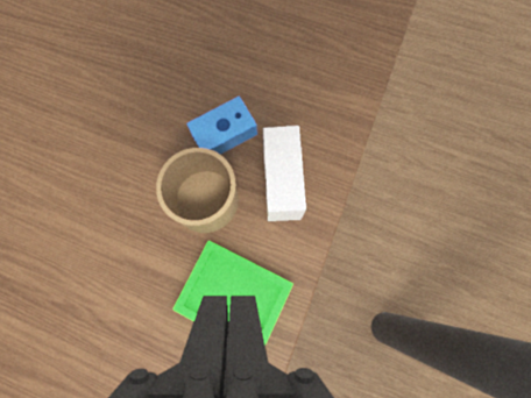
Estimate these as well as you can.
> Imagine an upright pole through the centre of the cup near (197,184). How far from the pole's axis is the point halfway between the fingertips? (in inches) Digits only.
5
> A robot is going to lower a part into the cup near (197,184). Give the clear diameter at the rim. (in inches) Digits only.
3
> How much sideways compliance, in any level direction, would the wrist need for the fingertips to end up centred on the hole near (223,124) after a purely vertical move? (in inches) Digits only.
8
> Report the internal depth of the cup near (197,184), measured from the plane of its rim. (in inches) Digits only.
3
